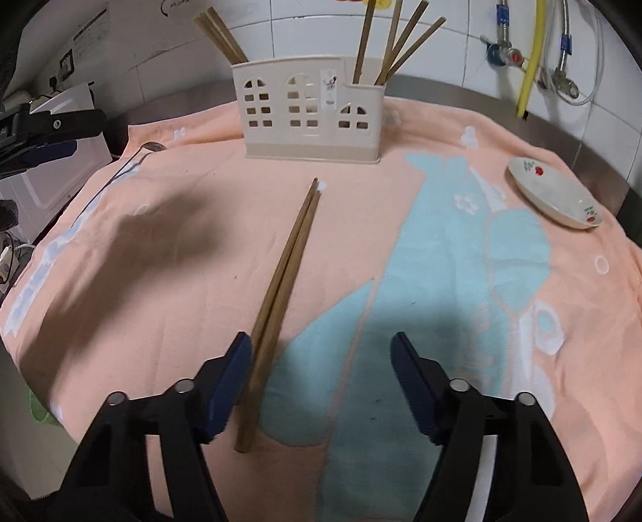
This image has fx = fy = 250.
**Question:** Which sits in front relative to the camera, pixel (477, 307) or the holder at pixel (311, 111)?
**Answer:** Pixel (477, 307).

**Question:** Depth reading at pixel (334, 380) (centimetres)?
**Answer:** 13.5 cm.

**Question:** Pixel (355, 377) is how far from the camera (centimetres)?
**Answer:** 13.6 cm.

